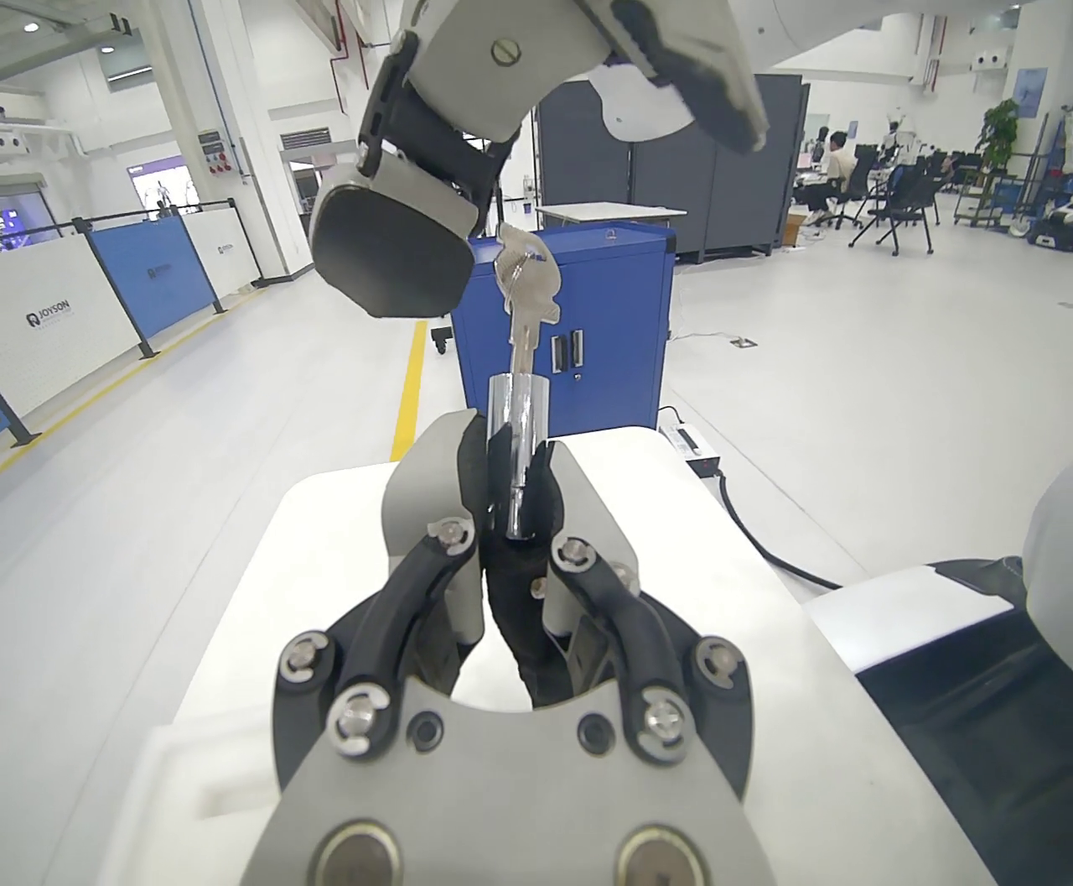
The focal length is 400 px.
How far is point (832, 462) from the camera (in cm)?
148.0
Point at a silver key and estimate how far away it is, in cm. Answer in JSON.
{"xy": [526, 268], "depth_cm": 12.5}
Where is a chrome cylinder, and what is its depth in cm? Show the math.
Position in the image: (515, 395)
Edge pixels: (513, 539), (519, 373)
Size in pixels = √((519 − 513)² + (539 − 373)²) = 166 px
Actual size ≈ 4.8 cm
Distance = focal length × actual size ÷ size in pixels = 400 × 4.8 ÷ 166 = 11.6 cm
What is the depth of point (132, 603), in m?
1.216
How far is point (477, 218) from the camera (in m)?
0.151
